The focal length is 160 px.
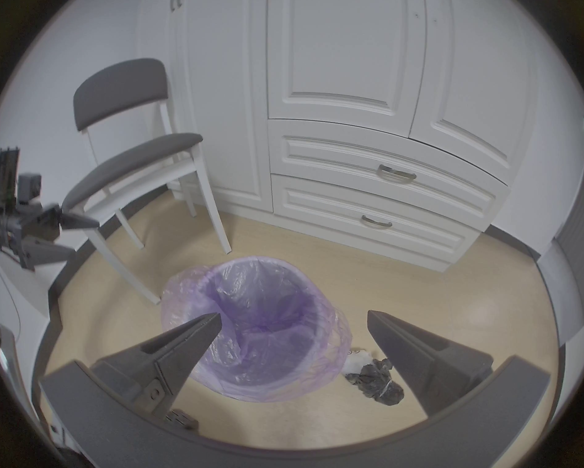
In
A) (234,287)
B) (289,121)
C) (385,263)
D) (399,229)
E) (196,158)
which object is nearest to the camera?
(234,287)

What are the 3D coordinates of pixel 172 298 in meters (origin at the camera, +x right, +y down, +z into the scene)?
(-0.210, 0.112, 0.226)

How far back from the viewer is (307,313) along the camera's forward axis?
0.247 meters

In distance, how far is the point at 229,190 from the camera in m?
0.688

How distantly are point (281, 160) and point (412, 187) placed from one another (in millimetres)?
414

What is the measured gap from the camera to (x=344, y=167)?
0.438m

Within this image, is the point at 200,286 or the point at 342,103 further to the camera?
the point at 342,103

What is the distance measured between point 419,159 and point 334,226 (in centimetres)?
36.5

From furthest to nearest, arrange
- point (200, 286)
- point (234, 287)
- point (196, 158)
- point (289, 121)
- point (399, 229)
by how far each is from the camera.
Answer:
point (399, 229), point (289, 121), point (196, 158), point (234, 287), point (200, 286)

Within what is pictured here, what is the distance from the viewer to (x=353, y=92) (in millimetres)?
299

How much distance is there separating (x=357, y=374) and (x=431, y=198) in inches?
19.85

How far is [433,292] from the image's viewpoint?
0.475m

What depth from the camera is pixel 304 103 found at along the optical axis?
357 millimetres

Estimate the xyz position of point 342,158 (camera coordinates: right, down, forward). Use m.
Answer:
(0.146, -0.216, 0.421)

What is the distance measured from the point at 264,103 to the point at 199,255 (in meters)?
0.606

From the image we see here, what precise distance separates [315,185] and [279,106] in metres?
0.269

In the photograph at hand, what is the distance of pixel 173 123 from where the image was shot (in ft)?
1.728

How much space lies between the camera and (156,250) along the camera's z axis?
24.11 inches

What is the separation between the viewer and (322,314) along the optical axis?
225 millimetres

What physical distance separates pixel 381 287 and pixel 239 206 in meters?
0.700

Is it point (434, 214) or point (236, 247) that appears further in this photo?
point (236, 247)

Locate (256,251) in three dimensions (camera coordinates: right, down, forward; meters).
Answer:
(-0.144, 0.071, 0.629)

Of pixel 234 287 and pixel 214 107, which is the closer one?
pixel 234 287
